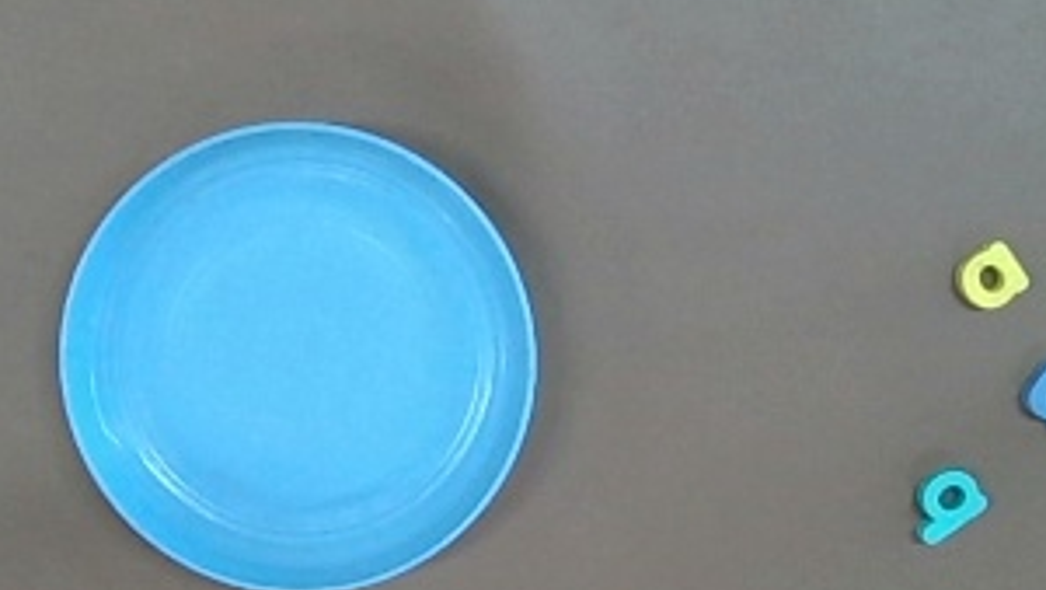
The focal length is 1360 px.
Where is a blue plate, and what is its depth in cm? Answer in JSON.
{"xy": [294, 357], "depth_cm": 57.8}
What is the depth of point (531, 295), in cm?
57.7
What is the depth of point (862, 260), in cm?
57.1
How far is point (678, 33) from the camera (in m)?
0.562
